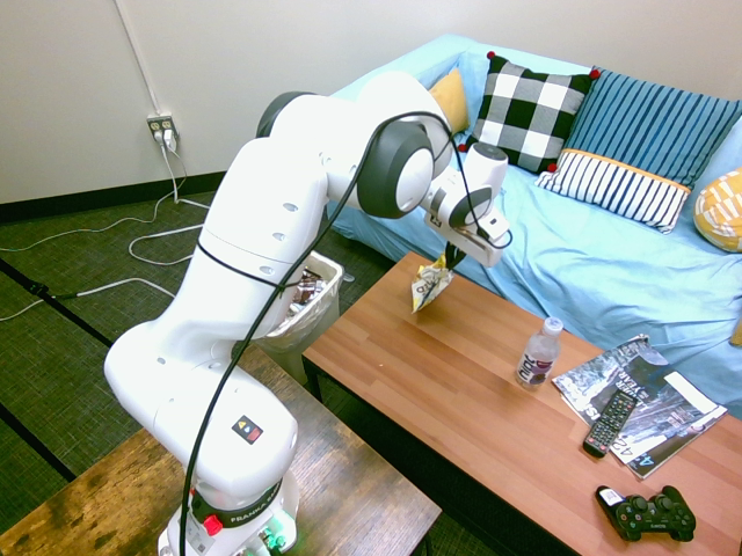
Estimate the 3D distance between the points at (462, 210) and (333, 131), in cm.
41.0
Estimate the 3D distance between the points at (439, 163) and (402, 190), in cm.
18.9
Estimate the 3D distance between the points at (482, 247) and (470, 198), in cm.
19.1
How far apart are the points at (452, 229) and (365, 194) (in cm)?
58.7
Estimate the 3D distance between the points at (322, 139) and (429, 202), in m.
0.413
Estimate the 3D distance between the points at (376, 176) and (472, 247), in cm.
59.5
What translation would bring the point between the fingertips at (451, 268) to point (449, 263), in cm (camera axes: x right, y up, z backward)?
-0.9, 1.1, 2.1
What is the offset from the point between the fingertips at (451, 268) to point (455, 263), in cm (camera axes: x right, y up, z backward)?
0.2, 1.0, 3.7
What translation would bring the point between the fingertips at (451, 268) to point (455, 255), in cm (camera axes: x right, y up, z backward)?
-0.1, 2.9, 5.2
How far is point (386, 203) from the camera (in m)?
0.464
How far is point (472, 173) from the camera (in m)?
0.833
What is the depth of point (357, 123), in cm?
46.7
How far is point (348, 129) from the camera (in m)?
0.466
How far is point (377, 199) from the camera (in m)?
0.465
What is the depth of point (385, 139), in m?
0.452
